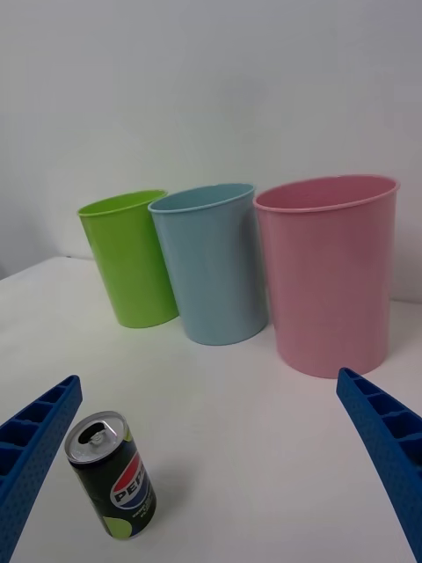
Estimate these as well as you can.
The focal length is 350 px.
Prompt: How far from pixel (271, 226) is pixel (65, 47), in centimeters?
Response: 68.0 centimeters

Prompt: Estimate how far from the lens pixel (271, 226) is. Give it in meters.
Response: 0.387 meters

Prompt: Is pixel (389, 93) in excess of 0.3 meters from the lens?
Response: yes

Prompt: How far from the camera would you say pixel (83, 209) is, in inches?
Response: 24.7 inches

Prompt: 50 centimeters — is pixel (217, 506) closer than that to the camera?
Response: yes

